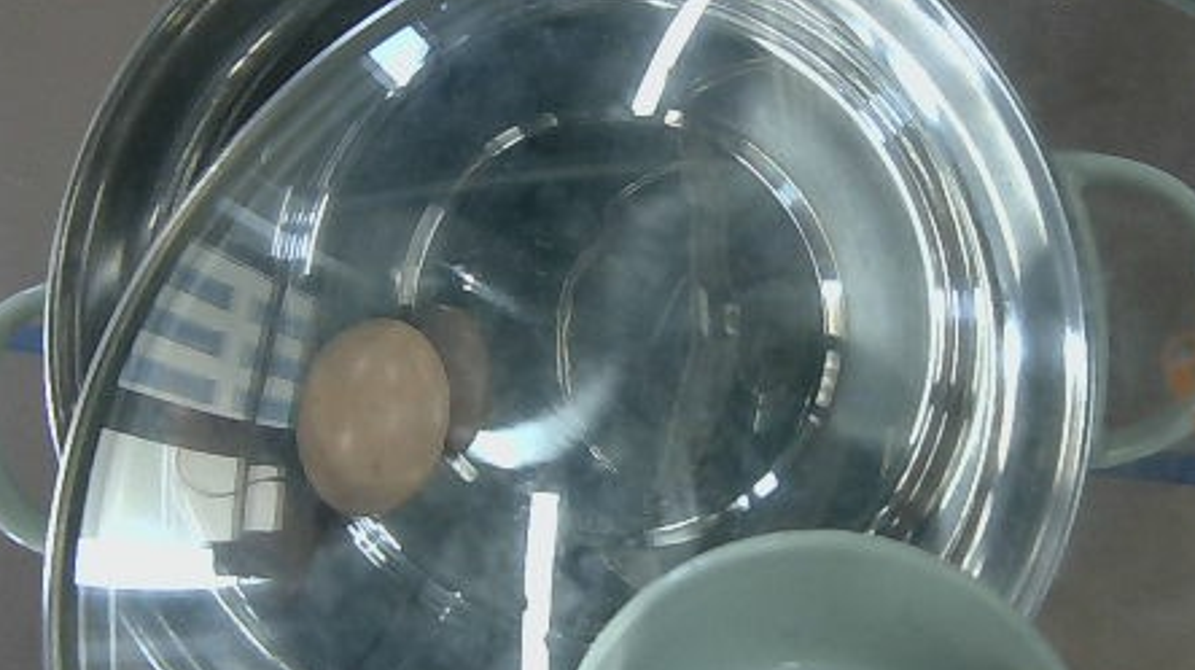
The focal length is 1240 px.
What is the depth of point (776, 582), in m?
0.156
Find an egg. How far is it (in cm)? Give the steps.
Position in the image: (375, 394)
Opposite edges: (374, 318), (374, 512)
Span in pixels = 512 - 318 = 194 px
Actual span ~ 3.9 cm
Distance = focal length * actual span / span in pixels = 1240 * 3.9 / 194 = 24.9 cm
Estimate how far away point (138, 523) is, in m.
0.208
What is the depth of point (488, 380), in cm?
27.3
